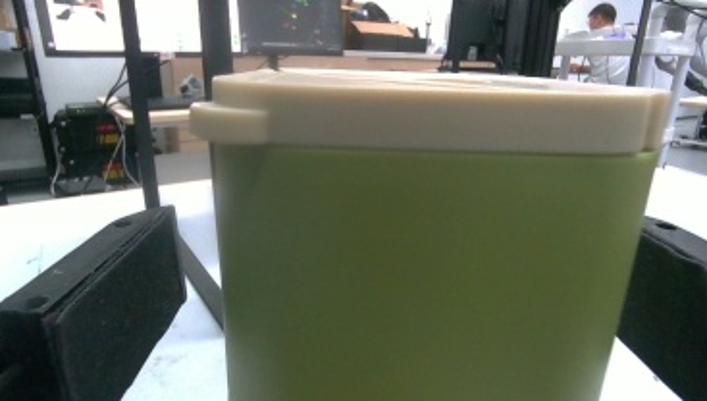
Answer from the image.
<question>Determine the distance from the surface at (392,18) to the surface at (659,39). Use centimetres.</question>
<answer>213</answer>
<question>Could you check if the surface at (324,394) is closer to the camera than 10 centimetres? Answer yes or no.</question>
<answer>Yes</answer>
<question>The surface at (95,149) and the surface at (424,18): distance, in centimetres?</question>
<answer>261</answer>
<question>What depth does the camera see the surface at (95,149) at, in centimetres?</question>
<answer>243</answer>
<question>Estimate the camera's range to the surface at (118,388). Use centimetres.</question>
<answer>7</answer>
